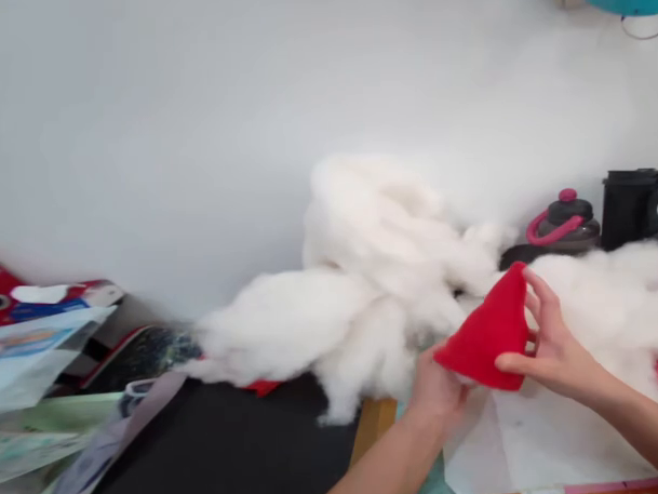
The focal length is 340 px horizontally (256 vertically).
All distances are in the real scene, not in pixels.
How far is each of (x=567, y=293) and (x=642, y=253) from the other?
0.20 m

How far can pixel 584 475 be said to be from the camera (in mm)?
229

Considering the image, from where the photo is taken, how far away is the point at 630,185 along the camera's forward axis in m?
0.43

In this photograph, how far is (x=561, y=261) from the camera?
330 millimetres

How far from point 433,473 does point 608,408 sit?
18.8 centimetres

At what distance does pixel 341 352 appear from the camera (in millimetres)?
413

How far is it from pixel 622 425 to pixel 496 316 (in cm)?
15.1

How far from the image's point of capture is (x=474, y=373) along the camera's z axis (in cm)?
26.8

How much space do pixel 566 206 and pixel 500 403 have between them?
460 mm

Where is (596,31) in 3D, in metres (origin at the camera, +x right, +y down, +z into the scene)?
(0.373, -0.416, 0.431)

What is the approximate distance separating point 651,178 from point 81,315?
1.13m

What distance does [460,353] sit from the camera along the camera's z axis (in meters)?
0.28

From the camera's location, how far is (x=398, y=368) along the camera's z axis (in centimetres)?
38.2

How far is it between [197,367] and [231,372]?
0.255ft

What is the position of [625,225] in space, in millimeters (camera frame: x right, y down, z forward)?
(490, -56, 464)

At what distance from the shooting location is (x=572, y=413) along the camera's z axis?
277 mm

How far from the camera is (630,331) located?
271 mm

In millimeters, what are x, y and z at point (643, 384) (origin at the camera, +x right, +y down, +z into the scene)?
(302, 180, 249)
